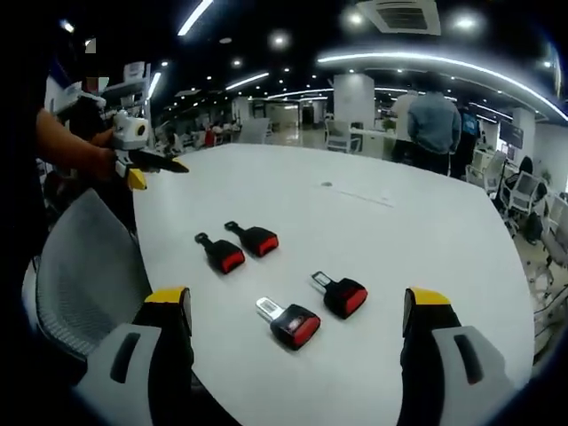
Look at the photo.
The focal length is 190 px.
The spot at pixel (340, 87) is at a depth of 4.63 m.
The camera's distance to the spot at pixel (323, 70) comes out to 4.53 m.
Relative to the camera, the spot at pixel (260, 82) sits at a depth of 5.29 m.
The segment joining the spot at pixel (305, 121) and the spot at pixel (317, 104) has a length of 0.69 m.
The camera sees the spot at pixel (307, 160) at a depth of 1.00 m.
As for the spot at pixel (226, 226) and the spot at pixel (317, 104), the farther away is the spot at pixel (317, 104).
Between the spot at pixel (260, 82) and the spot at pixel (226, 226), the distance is 6.62 m.
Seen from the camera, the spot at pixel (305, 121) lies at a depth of 5.60 m.
